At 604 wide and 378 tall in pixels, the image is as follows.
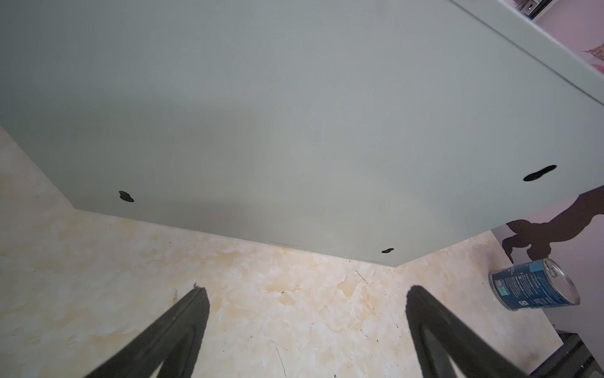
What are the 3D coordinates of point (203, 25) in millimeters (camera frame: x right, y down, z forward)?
(-55, -77, 112)

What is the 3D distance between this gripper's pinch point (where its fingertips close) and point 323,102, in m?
0.114

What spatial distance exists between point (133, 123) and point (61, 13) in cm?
6.8

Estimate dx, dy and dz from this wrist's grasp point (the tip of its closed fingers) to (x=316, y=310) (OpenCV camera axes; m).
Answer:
(0.018, 0.140, 0.235)

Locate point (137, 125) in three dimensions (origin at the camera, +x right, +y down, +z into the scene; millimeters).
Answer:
(-132, -40, 166)

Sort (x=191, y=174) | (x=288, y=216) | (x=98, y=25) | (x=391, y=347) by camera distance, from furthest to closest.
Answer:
(x=391, y=347) → (x=288, y=216) → (x=191, y=174) → (x=98, y=25)

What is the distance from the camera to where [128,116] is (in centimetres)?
15.9

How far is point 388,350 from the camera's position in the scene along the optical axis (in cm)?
33.9

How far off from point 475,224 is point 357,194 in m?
0.179

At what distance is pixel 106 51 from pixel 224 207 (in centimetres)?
17.1

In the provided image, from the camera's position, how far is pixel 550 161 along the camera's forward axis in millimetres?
184

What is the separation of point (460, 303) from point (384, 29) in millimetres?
543

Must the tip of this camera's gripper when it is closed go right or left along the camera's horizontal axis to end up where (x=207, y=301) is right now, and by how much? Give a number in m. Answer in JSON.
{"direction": "left", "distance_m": 0.045}

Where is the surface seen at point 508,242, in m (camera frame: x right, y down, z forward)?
(0.637, 0.186, 0.660)

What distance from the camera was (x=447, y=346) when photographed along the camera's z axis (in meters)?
0.069

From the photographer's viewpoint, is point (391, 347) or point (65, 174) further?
point (391, 347)

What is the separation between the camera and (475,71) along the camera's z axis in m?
0.127

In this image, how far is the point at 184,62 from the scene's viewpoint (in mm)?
128

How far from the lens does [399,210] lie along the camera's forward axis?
254mm

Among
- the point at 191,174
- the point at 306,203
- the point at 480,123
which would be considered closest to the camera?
the point at 480,123

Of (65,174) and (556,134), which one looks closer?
(556,134)

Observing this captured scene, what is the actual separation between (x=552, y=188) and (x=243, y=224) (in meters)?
0.353

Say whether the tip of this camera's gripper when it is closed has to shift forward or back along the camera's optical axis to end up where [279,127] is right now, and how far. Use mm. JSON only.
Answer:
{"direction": "forward", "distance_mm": 68}

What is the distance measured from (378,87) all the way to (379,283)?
0.364 meters

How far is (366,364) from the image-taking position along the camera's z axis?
31.7 cm

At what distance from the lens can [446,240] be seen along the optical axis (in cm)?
31.8

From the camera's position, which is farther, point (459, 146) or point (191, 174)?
point (191, 174)
